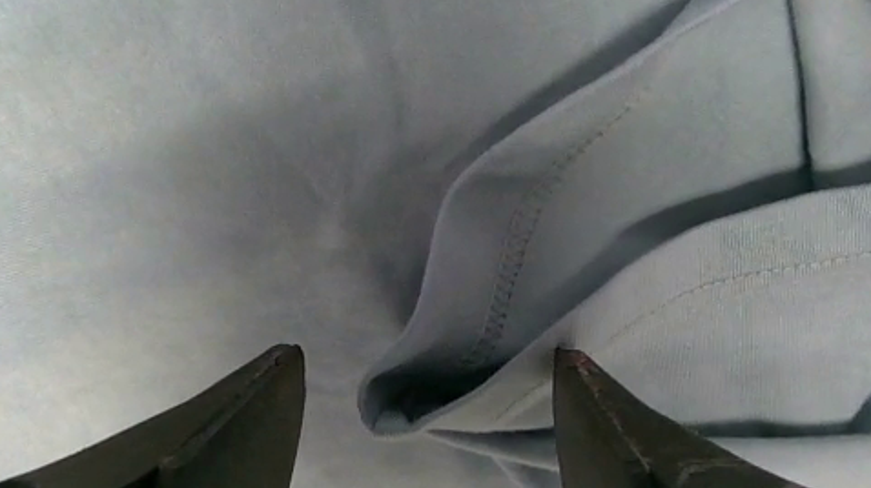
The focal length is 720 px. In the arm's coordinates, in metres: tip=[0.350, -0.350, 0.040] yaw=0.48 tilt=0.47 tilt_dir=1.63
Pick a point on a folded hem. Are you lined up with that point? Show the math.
Folded hem: pixel (483, 314)
Going straight down, the gripper lands at: (425, 364)
Error right in the picture ≈ 0.013 m
Error up in the picture ≈ 0.009 m
Picture right, in the arm's axes = (cos(yaw), sin(yaw)) = (cos(0.48), sin(0.48)) = (0.887, 0.462)
Picture up, in the arm's axes = (-sin(yaw), cos(yaw)) = (-0.462, 0.887)
Move = error right * picture right + error up * picture up = 0.013 * (0.887, 0.462) + 0.009 * (-0.462, 0.887) = (0.007, 0.014) m
Target = tip + move = (0.350, -0.350) + (0.007, 0.014) = (0.357, -0.336) m
Length of the move = sqrt(0.007^2 + 0.014^2) = 0.016 m
Lined up (within 0.02 m)? 0.016 < 0.02, so yes
